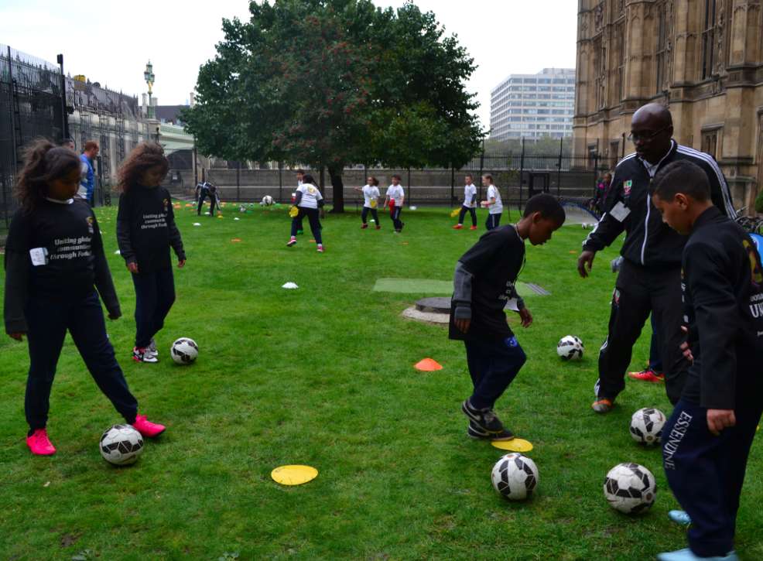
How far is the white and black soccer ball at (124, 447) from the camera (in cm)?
452.3
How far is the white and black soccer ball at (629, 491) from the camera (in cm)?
389.6
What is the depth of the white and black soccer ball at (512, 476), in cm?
407.0
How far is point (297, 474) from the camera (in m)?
4.42
